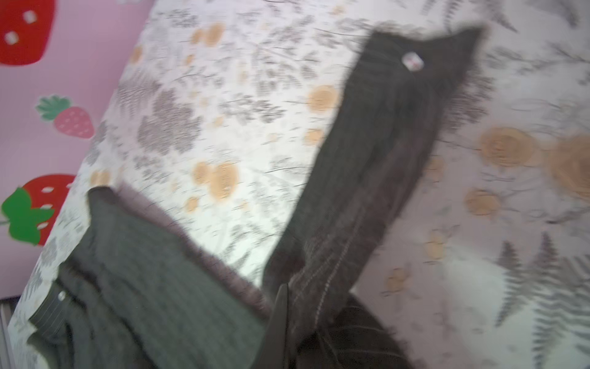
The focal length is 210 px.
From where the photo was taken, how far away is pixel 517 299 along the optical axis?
0.13 m

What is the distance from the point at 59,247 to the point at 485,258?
24.77 inches

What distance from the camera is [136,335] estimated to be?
0.25 meters

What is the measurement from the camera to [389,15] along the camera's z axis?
0.658ft

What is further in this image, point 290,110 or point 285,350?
point 290,110

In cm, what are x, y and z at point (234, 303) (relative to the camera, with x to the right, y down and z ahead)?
(-5.6, 11.4, 20.3)

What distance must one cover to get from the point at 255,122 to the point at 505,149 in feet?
0.72

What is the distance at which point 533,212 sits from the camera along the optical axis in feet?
0.43

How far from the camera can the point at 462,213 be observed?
14.6 centimetres

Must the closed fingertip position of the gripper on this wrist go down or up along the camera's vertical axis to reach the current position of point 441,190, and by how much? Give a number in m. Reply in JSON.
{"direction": "up", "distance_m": 0.043}

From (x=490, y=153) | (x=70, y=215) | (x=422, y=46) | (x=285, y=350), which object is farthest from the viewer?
(x=70, y=215)

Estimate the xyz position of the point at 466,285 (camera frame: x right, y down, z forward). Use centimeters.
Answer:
(11.6, 6.6, 13.7)

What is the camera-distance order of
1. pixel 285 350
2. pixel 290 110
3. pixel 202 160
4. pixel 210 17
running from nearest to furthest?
pixel 285 350
pixel 290 110
pixel 202 160
pixel 210 17

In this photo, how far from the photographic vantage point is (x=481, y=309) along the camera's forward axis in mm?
132

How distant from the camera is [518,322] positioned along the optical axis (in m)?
0.12

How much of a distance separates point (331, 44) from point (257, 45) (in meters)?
0.10

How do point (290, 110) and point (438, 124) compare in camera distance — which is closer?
point (438, 124)

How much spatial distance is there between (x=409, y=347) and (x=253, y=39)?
1.118ft

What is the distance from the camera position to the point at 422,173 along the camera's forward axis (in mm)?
161

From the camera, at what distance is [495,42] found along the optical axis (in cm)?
15.8

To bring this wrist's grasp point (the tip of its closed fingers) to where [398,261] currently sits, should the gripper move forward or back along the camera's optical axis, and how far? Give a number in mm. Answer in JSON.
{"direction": "forward", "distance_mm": 62}

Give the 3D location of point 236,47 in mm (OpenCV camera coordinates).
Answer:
(-77, -172, 288)

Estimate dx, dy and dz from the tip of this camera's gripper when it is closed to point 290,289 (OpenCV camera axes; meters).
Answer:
(0.000, -0.007, -0.006)

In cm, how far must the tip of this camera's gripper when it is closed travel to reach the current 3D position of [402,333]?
10.8

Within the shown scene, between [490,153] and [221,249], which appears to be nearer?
[490,153]

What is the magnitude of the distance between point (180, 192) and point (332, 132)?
212mm

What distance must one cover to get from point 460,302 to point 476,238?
41 millimetres
